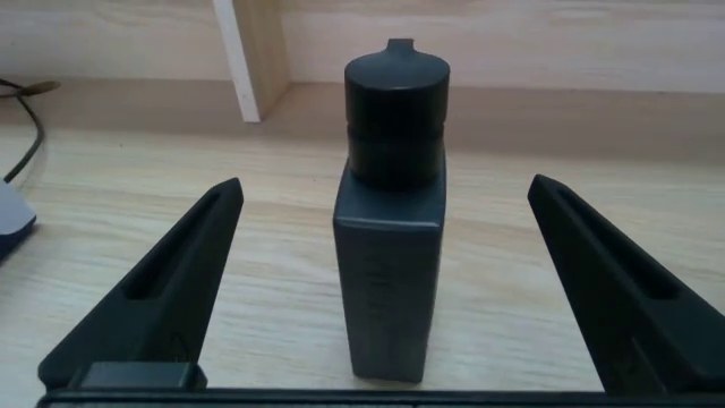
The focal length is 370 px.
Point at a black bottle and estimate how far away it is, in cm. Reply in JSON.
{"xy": [389, 217], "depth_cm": 11.0}
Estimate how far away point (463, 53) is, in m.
0.37
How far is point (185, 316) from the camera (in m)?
0.08
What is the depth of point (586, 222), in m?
0.10
